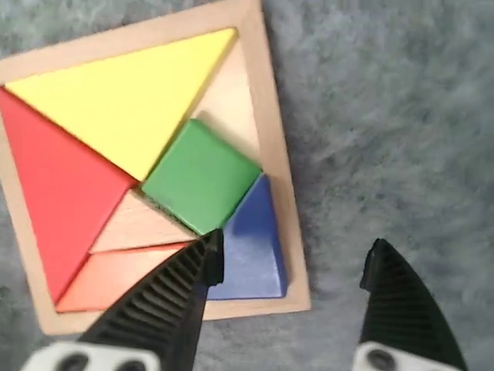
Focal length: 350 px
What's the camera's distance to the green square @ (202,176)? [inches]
Around 5 inches.
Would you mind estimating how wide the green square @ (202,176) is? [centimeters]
3 centimeters or so.
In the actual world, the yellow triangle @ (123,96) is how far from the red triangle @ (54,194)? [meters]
About 0.05 meters, straight-line.
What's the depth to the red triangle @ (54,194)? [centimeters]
The red triangle @ (54,194) sits about 15 centimeters away.
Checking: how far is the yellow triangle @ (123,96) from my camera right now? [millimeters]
Maybe 135 millimeters.
